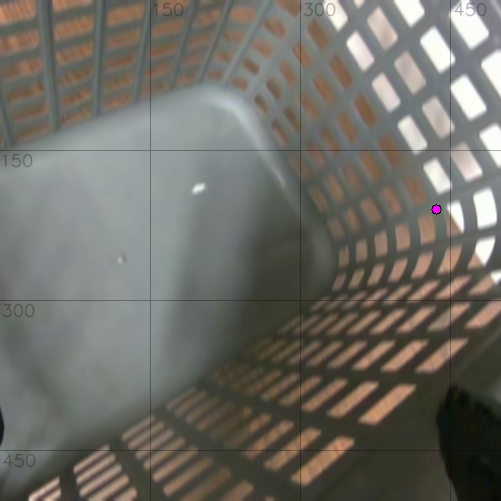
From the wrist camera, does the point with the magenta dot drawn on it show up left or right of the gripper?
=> right
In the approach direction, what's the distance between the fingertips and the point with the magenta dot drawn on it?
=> 253 millimeters
